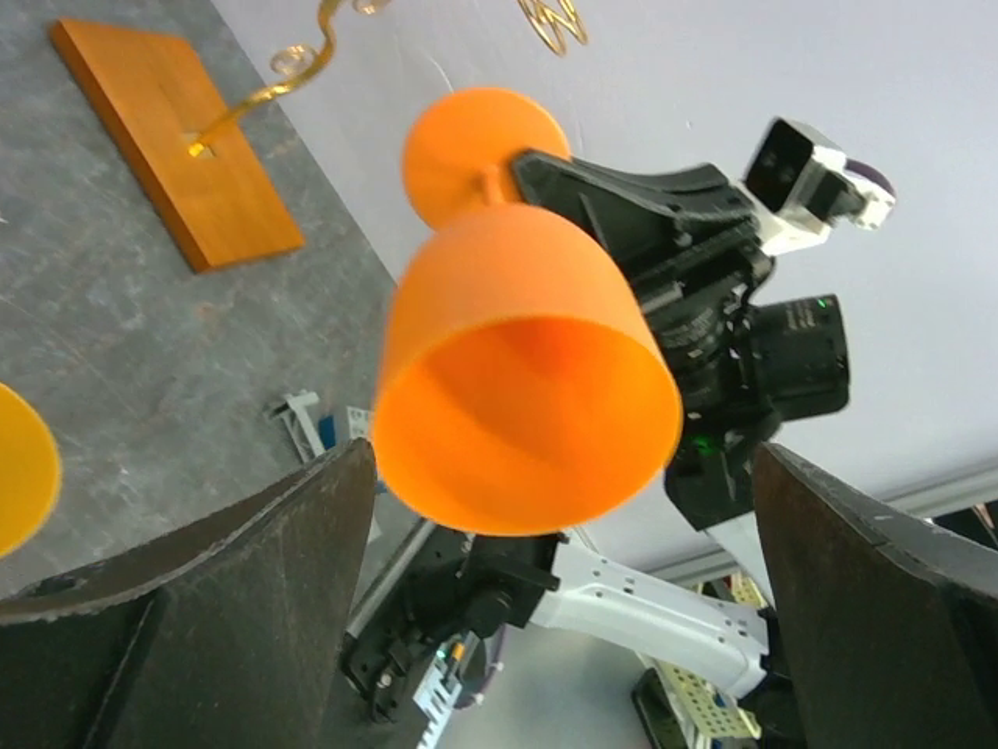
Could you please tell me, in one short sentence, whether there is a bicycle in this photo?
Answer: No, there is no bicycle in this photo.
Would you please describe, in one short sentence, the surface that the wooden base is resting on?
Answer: The wooden base is resting on a mottled grey tabletop.
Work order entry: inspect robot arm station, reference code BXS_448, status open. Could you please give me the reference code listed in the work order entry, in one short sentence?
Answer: The reference code is BXS_448.
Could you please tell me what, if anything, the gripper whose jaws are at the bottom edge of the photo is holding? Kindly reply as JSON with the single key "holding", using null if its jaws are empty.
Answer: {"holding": null}
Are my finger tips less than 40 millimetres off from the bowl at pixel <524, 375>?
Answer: No.
